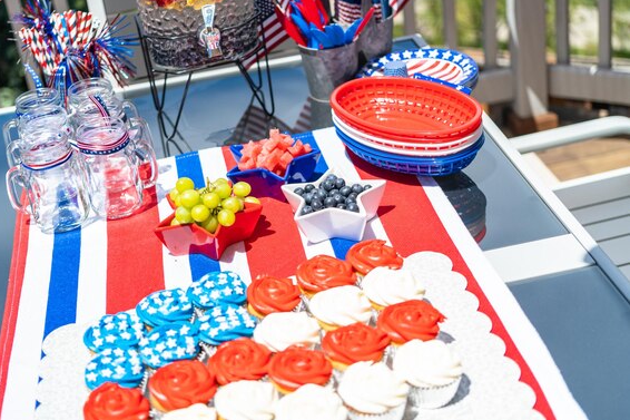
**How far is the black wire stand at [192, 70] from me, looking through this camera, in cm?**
215.9 cm.

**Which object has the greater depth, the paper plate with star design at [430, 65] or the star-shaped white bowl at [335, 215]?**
The paper plate with star design is farther.

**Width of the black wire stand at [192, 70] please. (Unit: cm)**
Somewhere near 20.4 cm.

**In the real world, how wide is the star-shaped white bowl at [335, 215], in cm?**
Roughly 11.9 cm.

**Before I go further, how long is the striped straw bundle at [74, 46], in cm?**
Estimated 18.6 cm.

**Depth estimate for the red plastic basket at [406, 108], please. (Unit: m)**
Approximately 2.159 m.

